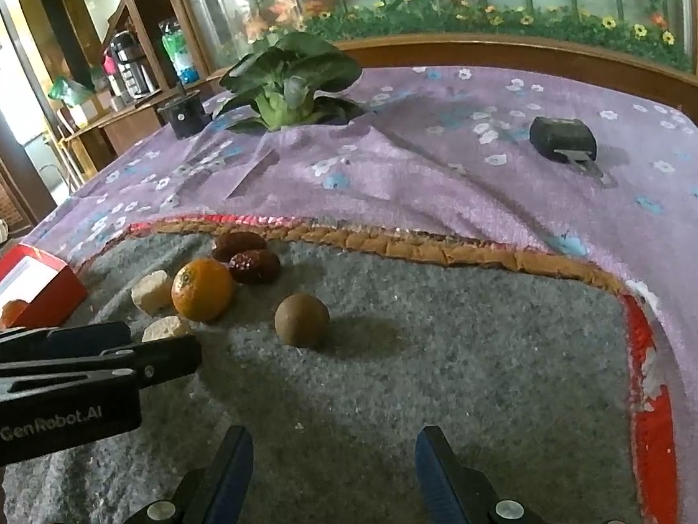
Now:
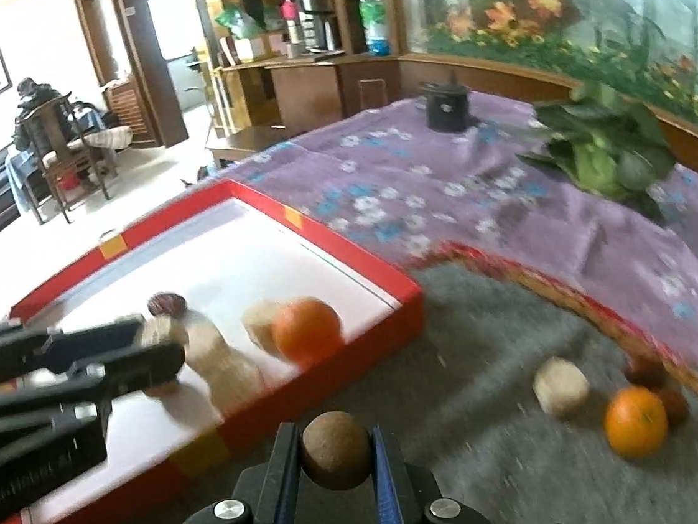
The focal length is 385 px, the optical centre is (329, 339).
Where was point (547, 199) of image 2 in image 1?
[238, 155]
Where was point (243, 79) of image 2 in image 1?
[87, 143]
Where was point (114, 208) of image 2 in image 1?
hidden
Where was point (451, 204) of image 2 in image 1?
[154, 196]
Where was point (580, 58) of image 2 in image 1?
[367, 17]
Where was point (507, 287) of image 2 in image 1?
[148, 239]
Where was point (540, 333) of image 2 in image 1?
[160, 259]
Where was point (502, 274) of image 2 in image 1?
[149, 231]
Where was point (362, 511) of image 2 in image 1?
hidden
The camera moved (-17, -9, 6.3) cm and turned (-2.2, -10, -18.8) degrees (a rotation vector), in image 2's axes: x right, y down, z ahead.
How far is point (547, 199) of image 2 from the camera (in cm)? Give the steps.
Match in image 1: (238, 155)
Lens distortion: too large to triangulate
Estimated depth ≈ 30.5 cm
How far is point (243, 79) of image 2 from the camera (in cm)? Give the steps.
Match in image 1: (87, 143)
Lens distortion: too large to triangulate
Estimated depth ≈ 173.6 cm
